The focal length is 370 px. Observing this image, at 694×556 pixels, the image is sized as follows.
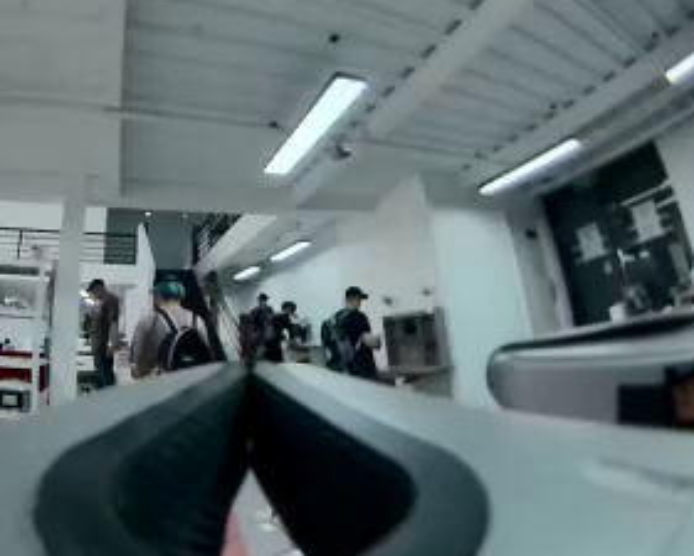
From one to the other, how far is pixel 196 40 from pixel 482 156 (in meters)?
3.45

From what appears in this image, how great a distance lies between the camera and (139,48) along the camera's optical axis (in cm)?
158.1

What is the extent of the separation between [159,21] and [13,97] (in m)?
1.27

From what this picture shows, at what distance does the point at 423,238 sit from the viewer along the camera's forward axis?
4.16 metres

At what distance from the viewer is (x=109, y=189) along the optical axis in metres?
3.07

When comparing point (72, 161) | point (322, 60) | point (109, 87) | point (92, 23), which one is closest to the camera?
point (92, 23)

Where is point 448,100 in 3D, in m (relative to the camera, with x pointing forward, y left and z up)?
(2.854, -0.876, 1.377)

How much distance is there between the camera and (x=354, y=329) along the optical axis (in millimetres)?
3982

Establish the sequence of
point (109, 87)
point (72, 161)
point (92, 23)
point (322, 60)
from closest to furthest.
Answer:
1. point (92, 23)
2. point (109, 87)
3. point (322, 60)
4. point (72, 161)

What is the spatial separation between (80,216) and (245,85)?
86.04 inches

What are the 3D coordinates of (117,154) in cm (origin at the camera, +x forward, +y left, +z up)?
(243.1, 178.4, 93.3)

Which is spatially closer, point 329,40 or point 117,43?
point 117,43

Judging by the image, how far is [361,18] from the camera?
1794 mm

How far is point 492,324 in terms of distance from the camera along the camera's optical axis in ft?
14.31

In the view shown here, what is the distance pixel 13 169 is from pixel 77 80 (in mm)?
1692

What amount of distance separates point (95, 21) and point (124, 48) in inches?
10.15

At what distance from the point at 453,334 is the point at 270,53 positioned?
3202mm

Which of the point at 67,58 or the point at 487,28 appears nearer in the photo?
the point at 67,58

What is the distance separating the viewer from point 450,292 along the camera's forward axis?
4074 millimetres

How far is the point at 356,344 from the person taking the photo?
3967 millimetres

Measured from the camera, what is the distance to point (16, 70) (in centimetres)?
140.5

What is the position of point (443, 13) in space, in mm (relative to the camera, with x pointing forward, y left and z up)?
(1875, -650, 1472)
